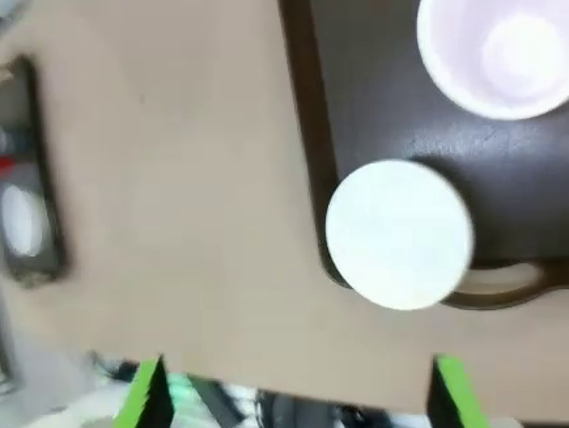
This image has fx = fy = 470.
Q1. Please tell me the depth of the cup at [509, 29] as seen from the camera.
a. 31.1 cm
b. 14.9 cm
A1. a

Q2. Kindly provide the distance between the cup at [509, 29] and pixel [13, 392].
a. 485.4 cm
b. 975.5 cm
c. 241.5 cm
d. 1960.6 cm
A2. a

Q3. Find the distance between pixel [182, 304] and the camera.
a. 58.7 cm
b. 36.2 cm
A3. a

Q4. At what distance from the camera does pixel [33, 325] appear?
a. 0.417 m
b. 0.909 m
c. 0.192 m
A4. b

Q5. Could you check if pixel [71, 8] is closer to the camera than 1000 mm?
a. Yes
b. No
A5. a

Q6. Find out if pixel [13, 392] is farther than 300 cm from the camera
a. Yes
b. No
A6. a

